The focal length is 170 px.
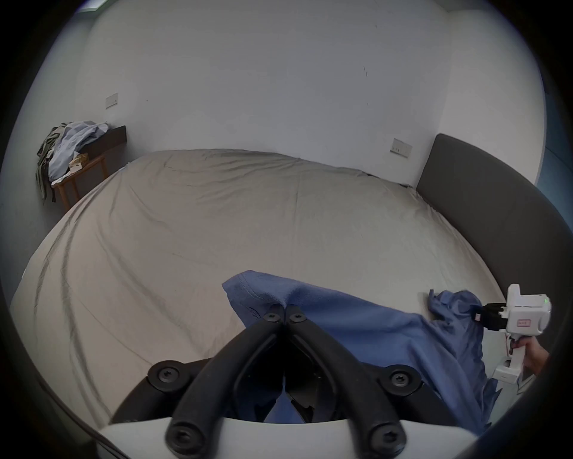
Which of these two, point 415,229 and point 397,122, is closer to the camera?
point 415,229

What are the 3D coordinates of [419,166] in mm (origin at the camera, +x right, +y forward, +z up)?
(979, 945, 471)

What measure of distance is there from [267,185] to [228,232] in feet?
0.964

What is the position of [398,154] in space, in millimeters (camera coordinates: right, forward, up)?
(753, 916, 517)

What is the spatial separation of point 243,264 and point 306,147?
85.1cm

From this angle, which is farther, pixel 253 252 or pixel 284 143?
pixel 284 143

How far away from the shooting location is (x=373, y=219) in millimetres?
552

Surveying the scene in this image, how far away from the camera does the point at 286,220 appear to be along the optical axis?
0.456m

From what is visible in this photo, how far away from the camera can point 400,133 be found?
2.707 ft

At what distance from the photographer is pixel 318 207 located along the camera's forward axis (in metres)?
0.542

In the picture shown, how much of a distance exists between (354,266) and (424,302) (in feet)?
0.682

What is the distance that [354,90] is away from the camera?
0.698 meters

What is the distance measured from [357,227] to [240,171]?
0.513 metres

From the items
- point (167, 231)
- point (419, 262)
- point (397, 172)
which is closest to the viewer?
point (167, 231)

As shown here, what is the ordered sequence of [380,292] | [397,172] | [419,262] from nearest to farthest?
[380,292] < [419,262] < [397,172]

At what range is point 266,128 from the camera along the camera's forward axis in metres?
0.856

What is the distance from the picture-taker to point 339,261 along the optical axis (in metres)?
0.367

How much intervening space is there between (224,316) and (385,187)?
3.339 feet

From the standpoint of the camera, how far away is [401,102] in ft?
2.276

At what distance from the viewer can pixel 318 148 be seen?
931 mm

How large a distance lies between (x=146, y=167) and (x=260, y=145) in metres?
0.660

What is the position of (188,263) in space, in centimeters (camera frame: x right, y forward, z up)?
(-19.3, 29.5, -6.5)

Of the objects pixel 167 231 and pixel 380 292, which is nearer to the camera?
pixel 380 292
